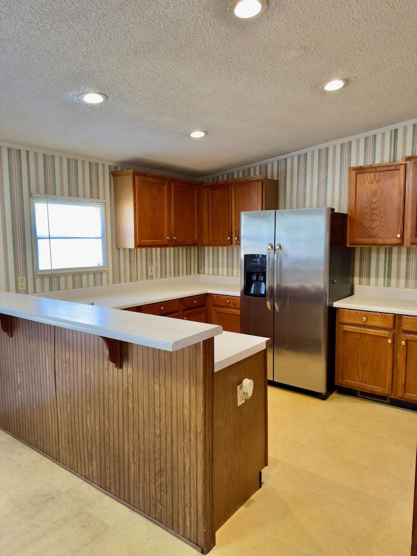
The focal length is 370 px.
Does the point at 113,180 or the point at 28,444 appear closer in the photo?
the point at 28,444

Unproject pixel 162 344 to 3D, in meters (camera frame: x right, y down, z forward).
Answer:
(-0.18, 0.26, 1.44)

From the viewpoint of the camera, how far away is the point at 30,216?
3.38m

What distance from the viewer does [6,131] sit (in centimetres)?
294

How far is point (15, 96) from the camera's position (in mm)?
2307

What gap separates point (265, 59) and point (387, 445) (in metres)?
2.62

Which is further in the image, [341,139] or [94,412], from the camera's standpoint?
[341,139]

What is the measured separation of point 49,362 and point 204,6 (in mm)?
2090

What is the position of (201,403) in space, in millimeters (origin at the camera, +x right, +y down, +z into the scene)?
(-33, 552, 1604)

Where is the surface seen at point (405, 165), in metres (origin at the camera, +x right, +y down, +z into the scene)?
(1.67, -0.95, 3.11)

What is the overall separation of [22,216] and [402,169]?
3.38m

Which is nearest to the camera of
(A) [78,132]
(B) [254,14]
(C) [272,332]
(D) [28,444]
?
(B) [254,14]

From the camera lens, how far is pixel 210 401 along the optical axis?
5.39 feet

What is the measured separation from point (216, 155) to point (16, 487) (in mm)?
3405

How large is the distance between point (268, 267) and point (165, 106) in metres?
1.71

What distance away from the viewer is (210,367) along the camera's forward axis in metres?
1.62

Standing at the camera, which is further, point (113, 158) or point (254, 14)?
point (113, 158)

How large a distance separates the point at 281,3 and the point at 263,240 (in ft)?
7.15

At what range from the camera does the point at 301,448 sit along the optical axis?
254 cm

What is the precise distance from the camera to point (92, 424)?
2.07m

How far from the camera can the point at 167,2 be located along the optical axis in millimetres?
1535

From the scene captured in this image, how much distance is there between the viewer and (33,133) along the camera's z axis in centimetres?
302

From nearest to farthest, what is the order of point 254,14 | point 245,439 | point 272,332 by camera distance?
point 254,14, point 245,439, point 272,332
